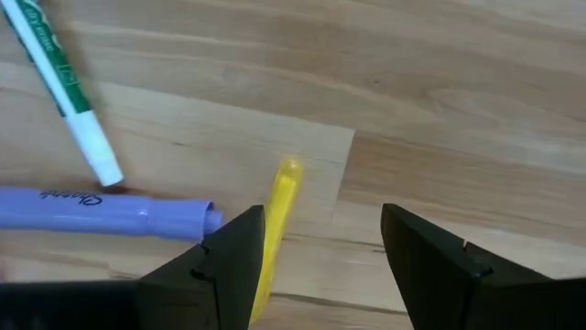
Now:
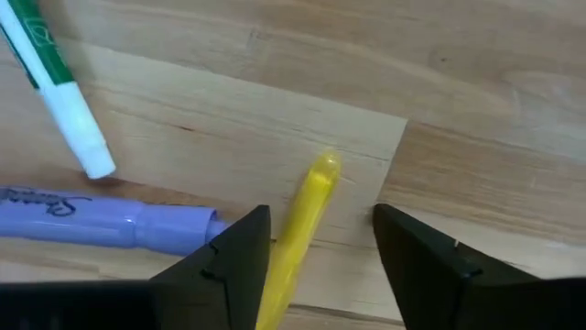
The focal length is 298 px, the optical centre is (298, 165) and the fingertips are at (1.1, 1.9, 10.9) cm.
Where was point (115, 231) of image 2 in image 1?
[128, 222]
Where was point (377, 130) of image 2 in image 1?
[331, 139]
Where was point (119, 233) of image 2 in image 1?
[131, 224]
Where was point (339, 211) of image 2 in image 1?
[305, 208]
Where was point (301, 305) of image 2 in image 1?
[279, 293]
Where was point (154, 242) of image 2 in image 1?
[162, 231]
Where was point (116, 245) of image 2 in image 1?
[130, 234]
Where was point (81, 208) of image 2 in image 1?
[99, 206]
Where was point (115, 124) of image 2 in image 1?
[122, 141]
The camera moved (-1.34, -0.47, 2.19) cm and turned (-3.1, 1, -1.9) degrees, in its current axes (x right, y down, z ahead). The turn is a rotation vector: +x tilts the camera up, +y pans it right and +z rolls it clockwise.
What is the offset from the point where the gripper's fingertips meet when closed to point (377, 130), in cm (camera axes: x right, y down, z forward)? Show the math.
In image 1: (331, 139)
Lens distortion: small
Corrected for the turn = (331, 139) rotated by (3.1, -1, 1.9) degrees = (327, 124)
Parallax in x = 327 − 377 = -50 px
Pixels from centre = 327 − 298 = 29 px
Depth = (focal length × move right − pixels from centre × move ahead) / parallax = (298 × (-1.34) − 29 × 2.19) / (-50) = (-399.32 − 63.51) / (-50) = -462.83 / (-50) = 9.3 cm
Right of the camera = (x − centre x) × depth / focal length = (377 − 298) × 9.3 / 298 = 2.5 cm
Down from the camera = (y − centre y) × depth / focal length = (130 − 165) × 9.3 / 298 = -1.1 cm
From the fingertips = (right, down, depth) − fingertips = (2.5, -1.1, 9.3) − (1.1, 1.9, 10.9) = (1.4, -3.0, -1.6) cm
Would the fingertips close on that exact spot? no
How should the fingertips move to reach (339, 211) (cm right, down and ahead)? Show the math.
In image 1: (305, 208)
Lens distortion: small
Corrected for the turn = (305, 208) rotated by (3.1, -1, 1.9) degrees = (299, 192)
Parallax in x = 299 − 339 = -40 px
Pixels from centre = 299 − 298 = 1 px
Depth = (focal length × move right − pixels from centre × move ahead) / parallax = (298 × (-1.34) − 1 × 2.19) / (-40) = (-399.32 − 2.19) / (-40) = -401.51 / (-40) = 10.0 cm
Right of the camera = (x − centre x) × depth / focal length = (339 − 298) × 10.0 / 298 = 1.4 cm
Down from the camera = (y − centre y) × depth / focal length = (211 − 165) × 10.0 / 298 = 1.5 cm
From the fingertips = (right, down, depth) − fingertips = (1.4, 1.5, 10.0) − (1.1, 1.9, 10.9) = (0.3, -0.4, -0.9) cm
Would the fingertips close on that exact spot? yes
